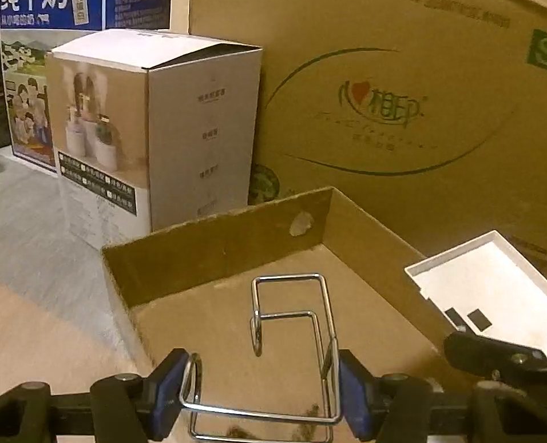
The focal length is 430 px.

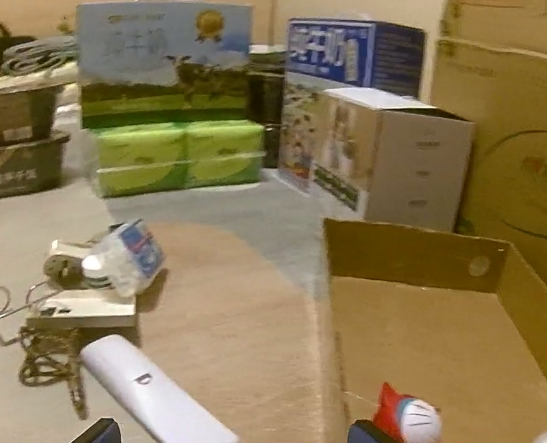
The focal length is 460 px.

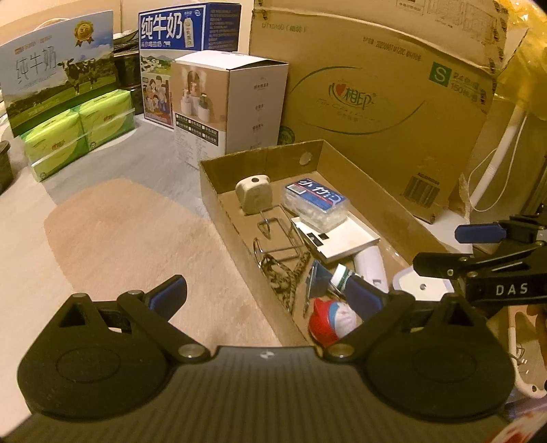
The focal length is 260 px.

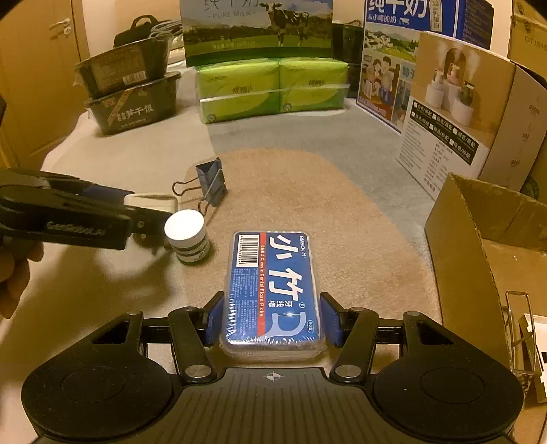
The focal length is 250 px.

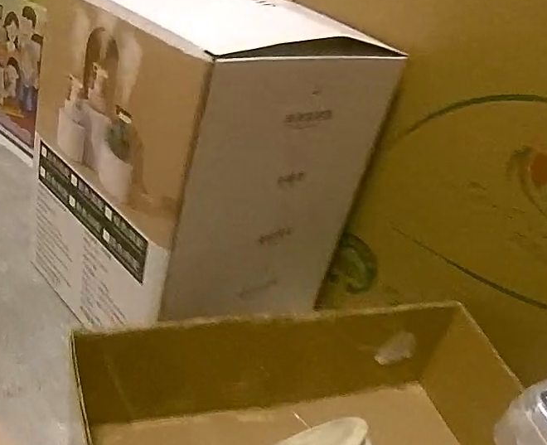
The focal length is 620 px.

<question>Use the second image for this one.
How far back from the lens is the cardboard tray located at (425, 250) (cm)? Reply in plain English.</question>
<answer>The cardboard tray located at (425, 250) appears at a camera distance of 47.3 centimetres.</answer>
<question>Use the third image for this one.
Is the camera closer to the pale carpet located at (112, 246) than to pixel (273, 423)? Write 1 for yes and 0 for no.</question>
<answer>0</answer>
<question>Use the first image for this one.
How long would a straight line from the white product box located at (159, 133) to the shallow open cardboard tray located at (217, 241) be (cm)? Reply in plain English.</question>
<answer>The white product box located at (159, 133) and the shallow open cardboard tray located at (217, 241) are 9.6 centimetres apart.</answer>
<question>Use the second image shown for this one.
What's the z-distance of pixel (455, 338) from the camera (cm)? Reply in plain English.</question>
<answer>The depth of pixel (455, 338) is 40.3 centimetres.</answer>
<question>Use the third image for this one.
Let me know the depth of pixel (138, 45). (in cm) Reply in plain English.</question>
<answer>The estimated depth of pixel (138, 45) from the camera is 42.1 centimetres.</answer>
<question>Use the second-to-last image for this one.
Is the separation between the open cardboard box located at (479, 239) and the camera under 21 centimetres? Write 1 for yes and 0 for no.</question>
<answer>1</answer>
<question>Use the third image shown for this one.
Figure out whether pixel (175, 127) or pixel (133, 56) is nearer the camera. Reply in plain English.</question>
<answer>Looking at pixel (133, 56) and pixel (175, 127), what sits nearer the lens is pixel (175, 127).</answer>
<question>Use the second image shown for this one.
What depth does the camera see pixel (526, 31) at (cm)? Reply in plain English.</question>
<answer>In camera coordinates, pixel (526, 31) has a depth of 41.9 centimetres.</answer>
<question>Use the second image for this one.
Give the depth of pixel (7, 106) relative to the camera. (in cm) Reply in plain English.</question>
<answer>Seen from the camera, pixel (7, 106) lies at a depth of 61.6 centimetres.</answer>
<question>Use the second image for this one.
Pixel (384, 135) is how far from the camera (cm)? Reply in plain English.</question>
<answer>Pixel (384, 135) has a depth from the camera of 45.4 centimetres.</answer>
